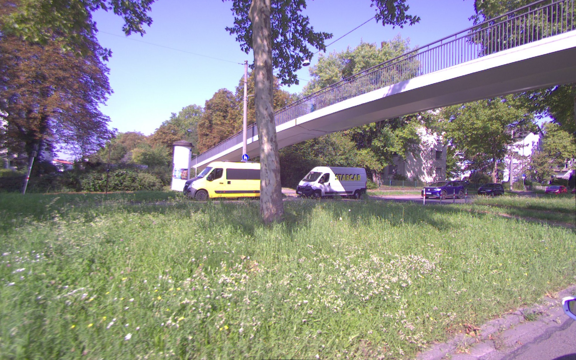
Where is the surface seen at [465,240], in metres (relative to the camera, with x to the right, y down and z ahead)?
(3.21, 1.03, 5.42)

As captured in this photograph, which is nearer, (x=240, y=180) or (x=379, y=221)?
(x=379, y=221)

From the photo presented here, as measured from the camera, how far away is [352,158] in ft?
107

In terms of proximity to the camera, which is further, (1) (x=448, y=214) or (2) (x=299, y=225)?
(1) (x=448, y=214)

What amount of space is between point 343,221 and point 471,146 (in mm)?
38856

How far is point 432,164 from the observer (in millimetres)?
50024

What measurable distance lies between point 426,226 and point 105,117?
90.3 ft

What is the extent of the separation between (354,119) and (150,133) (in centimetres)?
6145

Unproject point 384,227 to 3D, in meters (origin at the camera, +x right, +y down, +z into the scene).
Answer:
(1.85, 0.86, 5.79)

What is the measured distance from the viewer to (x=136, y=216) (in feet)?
19.6

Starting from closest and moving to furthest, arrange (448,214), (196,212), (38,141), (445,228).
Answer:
(445,228) → (196,212) → (448,214) → (38,141)

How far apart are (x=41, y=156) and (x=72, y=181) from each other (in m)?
3.07

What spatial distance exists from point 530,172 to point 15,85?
3433 inches

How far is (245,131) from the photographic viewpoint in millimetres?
26384

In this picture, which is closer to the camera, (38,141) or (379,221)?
(379,221)

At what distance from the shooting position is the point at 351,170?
78.3ft

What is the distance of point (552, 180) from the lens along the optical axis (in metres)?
71.0

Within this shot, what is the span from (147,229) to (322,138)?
2728 cm

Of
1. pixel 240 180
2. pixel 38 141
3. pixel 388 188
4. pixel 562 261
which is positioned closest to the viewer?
pixel 562 261

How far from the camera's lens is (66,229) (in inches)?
174

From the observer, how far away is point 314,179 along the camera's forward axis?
22071 millimetres

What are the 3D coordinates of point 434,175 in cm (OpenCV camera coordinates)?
(2464, -100, 5041)

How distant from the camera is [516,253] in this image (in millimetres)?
5054
